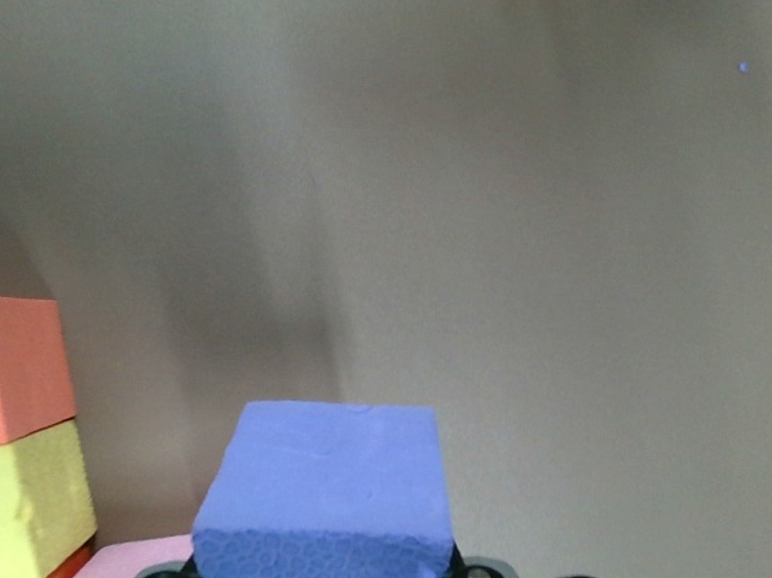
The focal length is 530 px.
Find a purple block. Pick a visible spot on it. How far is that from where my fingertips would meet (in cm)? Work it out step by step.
Where the fingertips would meet: at (332, 526), depth: about 16.4 cm
Purple block: at (324, 537), depth: about 11.3 cm
Forward = object depth - fingertip depth = 11.3 - 16.4 = -5.1 cm
Right of the fingertips: about 0.1 cm
Down from the fingertips: about -1.6 cm
Distance = sqrt(forward^2 + right^2 + down^2) = sqrt((-5.1)^2 + 0.1^2 + (-1.6)^2) = 5.3 cm
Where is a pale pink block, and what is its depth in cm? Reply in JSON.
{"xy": [119, 563], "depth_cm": 25.3}
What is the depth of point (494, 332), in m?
0.292
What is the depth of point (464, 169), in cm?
29.1
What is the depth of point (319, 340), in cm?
28.3
